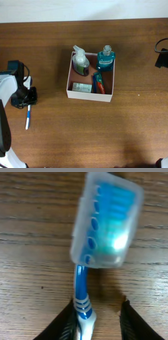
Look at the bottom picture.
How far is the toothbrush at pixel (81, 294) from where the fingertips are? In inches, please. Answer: 0.8 inches away.
